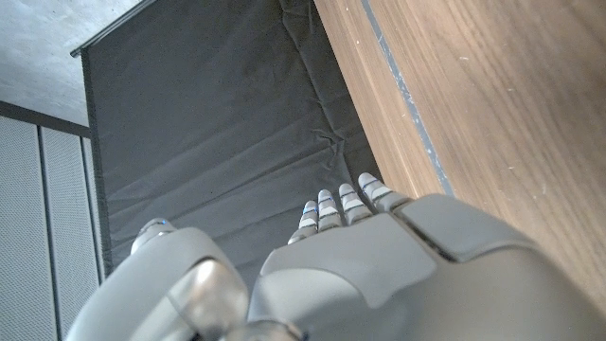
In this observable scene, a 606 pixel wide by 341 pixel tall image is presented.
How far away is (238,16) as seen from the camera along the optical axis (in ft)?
2.204

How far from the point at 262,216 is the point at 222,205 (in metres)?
0.132

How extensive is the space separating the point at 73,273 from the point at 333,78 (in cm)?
155.1

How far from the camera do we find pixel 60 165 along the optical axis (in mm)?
1183

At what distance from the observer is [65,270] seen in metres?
1.105

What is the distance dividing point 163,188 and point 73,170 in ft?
3.409

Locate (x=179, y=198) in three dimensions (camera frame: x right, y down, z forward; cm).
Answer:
(-37.2, 6.4, 65.8)

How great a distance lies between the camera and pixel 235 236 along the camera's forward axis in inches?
23.05

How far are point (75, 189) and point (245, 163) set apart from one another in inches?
51.43

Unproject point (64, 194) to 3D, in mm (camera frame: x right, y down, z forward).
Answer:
(-1311, 95, 1183)

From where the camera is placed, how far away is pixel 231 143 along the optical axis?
0.628 meters

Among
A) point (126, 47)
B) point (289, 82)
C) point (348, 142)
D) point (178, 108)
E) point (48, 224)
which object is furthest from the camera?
point (48, 224)

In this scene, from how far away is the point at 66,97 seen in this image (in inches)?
42.12

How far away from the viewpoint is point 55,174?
116.0cm

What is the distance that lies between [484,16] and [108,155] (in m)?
1.023

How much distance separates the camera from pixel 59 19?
775 mm

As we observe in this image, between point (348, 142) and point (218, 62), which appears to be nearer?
point (348, 142)

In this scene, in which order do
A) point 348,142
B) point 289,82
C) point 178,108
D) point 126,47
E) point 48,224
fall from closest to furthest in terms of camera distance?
point 348,142, point 289,82, point 178,108, point 126,47, point 48,224

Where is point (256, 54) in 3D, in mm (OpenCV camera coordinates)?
(-128, -340, 640)

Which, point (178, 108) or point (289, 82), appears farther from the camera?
point (178, 108)

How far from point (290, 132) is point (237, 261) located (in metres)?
0.356

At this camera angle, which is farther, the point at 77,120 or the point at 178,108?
the point at 77,120

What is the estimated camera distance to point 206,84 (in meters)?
0.675
